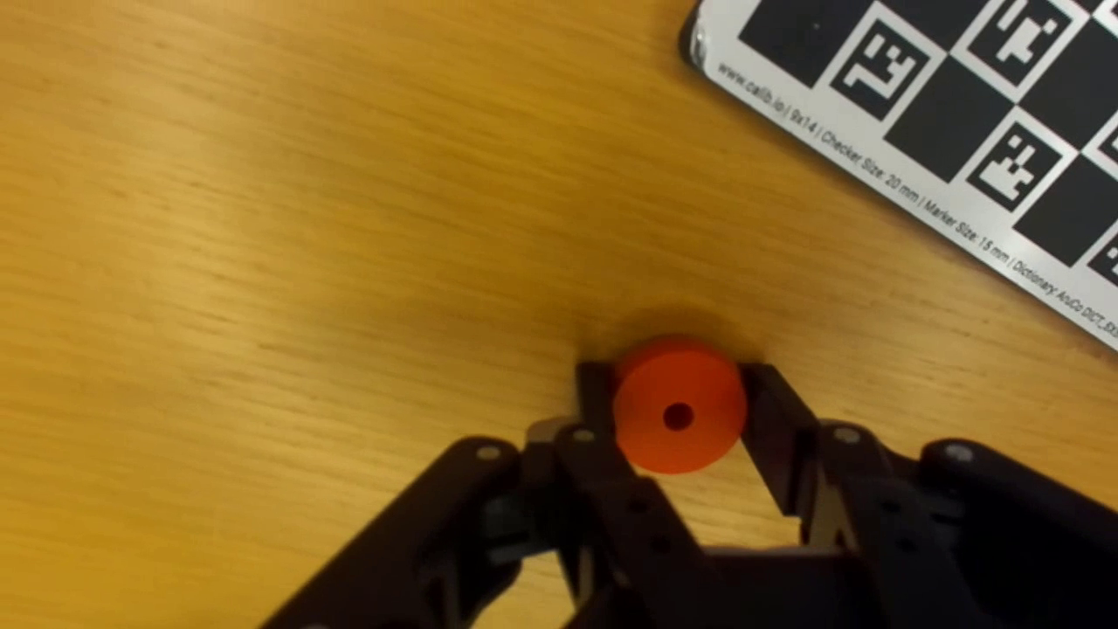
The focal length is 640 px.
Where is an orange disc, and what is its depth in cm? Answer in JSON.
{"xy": [681, 409], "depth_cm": 16.4}
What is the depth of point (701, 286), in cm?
15.9
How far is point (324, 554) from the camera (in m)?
0.18
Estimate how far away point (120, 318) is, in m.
0.16
